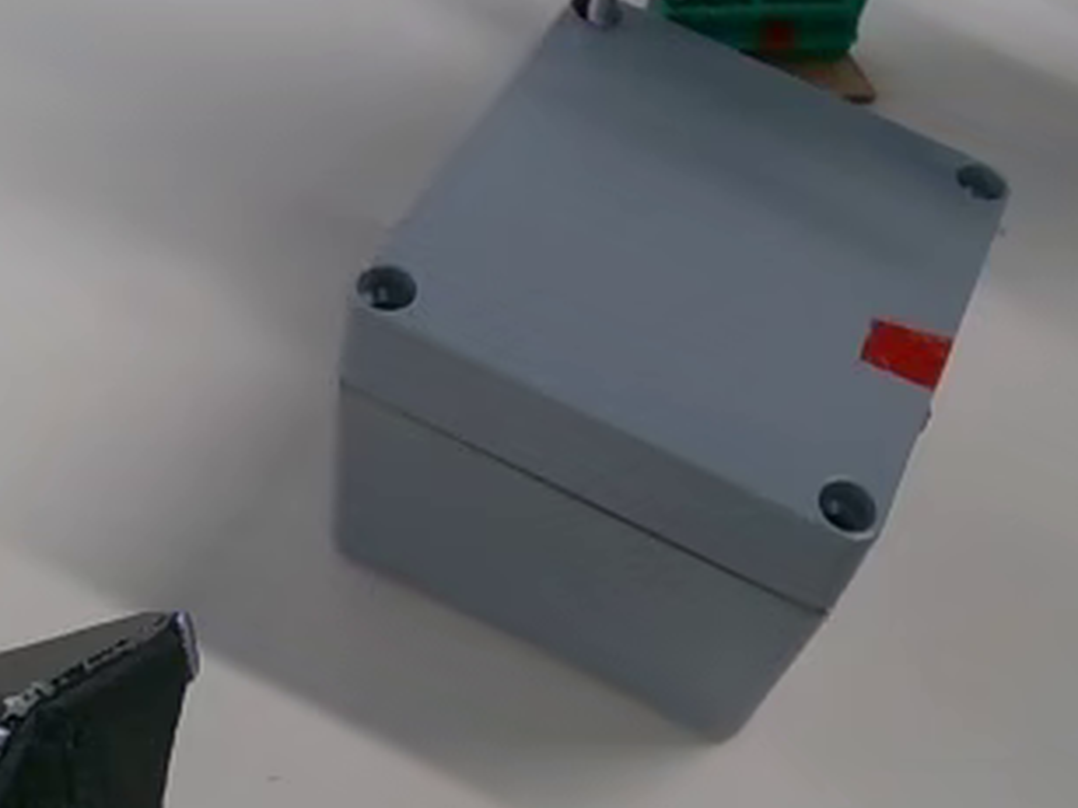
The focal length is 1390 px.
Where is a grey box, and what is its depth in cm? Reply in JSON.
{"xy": [638, 358], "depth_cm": 17.1}
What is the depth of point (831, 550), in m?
0.165
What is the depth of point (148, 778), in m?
0.092
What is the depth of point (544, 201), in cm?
18.2
